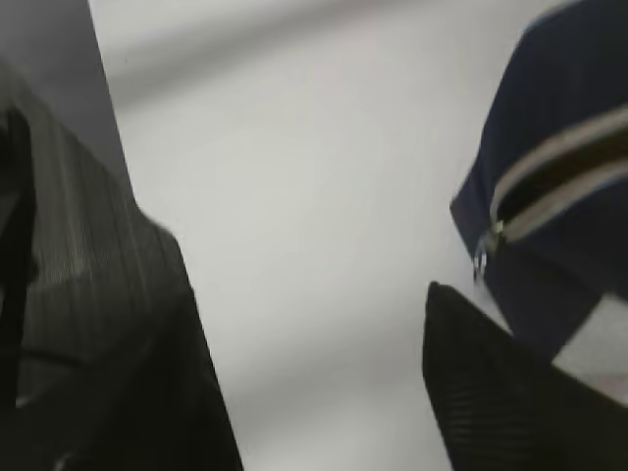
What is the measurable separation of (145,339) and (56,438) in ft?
0.096

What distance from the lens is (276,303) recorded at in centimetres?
37.8

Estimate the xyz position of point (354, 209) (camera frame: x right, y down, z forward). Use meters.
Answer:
(0.034, -0.007, 0.422)

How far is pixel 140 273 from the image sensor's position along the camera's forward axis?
1.521 metres

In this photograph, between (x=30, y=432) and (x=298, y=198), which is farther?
(x=298, y=198)

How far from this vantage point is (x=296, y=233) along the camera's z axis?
0.415 meters

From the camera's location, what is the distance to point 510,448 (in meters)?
0.073

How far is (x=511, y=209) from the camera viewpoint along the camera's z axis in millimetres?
225

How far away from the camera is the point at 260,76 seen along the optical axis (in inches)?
21.43

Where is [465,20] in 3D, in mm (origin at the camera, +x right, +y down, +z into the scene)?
(173, -229, 563)

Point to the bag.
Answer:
(559,187)

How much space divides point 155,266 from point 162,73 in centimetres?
105.9

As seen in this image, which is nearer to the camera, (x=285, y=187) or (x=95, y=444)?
(x=95, y=444)

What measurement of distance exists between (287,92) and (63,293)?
1307mm

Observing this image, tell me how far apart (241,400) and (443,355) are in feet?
0.871

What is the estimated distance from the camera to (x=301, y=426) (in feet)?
1.063

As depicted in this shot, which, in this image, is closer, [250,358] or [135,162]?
[250,358]

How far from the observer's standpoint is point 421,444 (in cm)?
30.8
